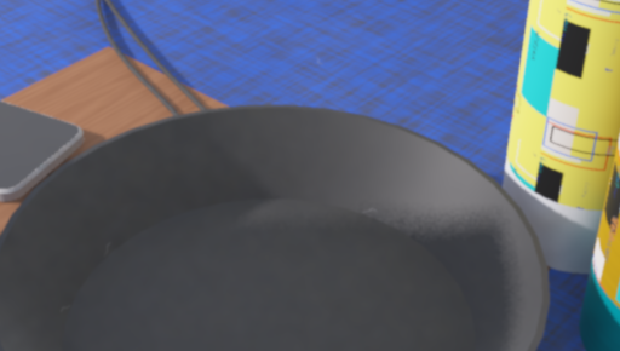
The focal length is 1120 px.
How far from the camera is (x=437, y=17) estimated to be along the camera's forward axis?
2.481ft

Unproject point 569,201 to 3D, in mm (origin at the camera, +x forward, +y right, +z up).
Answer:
(528, 123, -12)

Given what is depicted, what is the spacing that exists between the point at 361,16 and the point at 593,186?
0.916 feet

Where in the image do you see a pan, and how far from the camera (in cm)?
(267,287), 53.1 cm

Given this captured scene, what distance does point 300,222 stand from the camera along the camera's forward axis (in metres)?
0.57

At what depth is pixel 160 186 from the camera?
568 mm

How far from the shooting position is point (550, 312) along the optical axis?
529 millimetres

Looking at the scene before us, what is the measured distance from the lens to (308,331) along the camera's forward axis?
1.669 ft

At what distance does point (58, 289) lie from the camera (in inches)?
20.26

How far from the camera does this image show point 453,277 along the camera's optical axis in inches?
21.20

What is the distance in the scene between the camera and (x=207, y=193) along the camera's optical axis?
1.899 feet

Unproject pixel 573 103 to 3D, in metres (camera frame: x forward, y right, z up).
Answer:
(0.498, 0.118, 0.032)
